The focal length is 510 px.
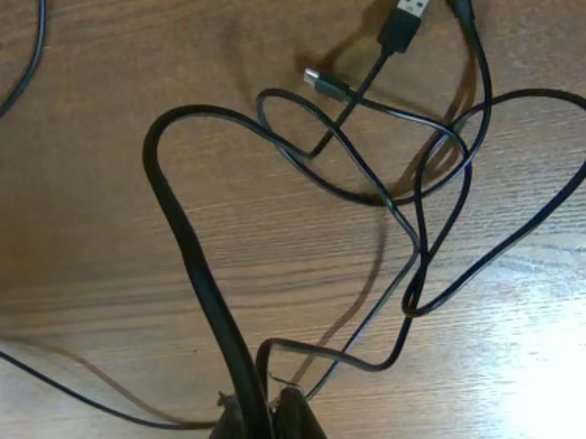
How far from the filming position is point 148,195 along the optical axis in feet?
0.94

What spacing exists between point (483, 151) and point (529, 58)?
4.8 cm

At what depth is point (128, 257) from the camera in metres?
0.30

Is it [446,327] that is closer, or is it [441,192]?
[441,192]

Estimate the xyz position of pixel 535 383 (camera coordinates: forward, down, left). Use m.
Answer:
(0.311, 0.101, -0.148)

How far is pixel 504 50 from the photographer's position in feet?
0.81

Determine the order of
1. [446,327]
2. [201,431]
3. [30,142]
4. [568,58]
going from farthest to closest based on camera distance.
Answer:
[201,431], [446,327], [30,142], [568,58]

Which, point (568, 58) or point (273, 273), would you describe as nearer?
point (568, 58)

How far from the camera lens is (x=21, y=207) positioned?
0.30 metres

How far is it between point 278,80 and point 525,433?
26.9 cm

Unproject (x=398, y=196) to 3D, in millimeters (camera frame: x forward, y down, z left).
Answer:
(276, -12, -57)

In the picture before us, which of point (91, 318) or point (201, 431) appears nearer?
point (91, 318)

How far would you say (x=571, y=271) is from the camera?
0.28 metres

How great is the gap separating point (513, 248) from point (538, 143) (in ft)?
0.19

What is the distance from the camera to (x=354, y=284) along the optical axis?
0.30 metres

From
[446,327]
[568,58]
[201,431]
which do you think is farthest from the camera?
[201,431]

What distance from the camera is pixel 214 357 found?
32.3cm

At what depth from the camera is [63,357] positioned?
0.33 metres

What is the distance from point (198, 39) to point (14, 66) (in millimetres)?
103

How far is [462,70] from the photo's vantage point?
0.25m

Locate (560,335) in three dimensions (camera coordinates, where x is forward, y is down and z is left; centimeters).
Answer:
(29.9, 6.8, -15.6)

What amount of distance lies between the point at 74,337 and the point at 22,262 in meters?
0.06

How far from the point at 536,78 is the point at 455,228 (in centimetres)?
8.5
